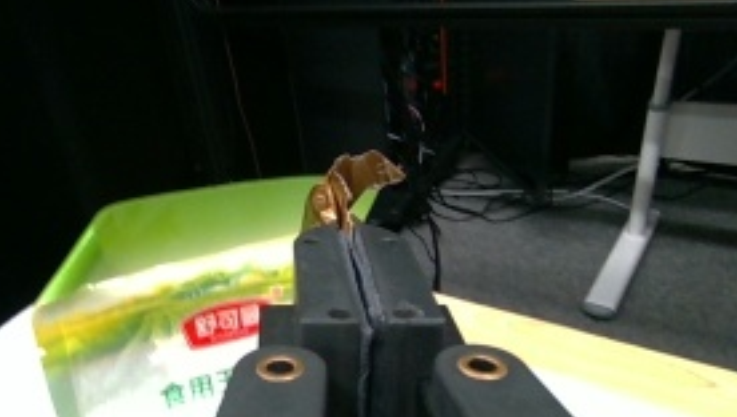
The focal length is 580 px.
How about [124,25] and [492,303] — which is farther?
[492,303]

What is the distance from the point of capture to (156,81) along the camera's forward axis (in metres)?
1.40

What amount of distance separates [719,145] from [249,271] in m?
1.56

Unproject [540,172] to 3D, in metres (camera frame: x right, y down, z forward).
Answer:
(0.483, -0.101, 1.734)

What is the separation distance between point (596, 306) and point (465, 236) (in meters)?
0.45

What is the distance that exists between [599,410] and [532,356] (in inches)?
2.63

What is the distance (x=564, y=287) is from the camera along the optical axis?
5.028 feet

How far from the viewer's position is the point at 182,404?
24.3cm

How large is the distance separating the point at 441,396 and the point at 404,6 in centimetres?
110.2

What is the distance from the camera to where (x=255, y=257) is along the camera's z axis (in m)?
0.25

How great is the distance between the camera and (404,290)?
8.8cm

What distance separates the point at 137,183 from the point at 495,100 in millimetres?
1101

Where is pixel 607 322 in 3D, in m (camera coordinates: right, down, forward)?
(0.546, 0.265, 1.407)

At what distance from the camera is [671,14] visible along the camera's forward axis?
921 millimetres

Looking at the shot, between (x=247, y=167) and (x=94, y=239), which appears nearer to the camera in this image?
(x=94, y=239)

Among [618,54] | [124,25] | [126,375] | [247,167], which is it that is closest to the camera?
[126,375]

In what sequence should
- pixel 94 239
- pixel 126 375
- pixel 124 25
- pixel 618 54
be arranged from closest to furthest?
pixel 94 239 < pixel 126 375 < pixel 124 25 < pixel 618 54

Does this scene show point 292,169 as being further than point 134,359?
Yes

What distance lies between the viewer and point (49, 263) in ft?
4.10

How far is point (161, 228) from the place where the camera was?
8.61 inches

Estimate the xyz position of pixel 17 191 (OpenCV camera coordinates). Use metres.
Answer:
(-0.745, -0.038, 1.151)

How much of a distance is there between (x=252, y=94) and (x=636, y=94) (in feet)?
3.94

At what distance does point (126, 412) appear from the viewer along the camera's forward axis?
229 millimetres
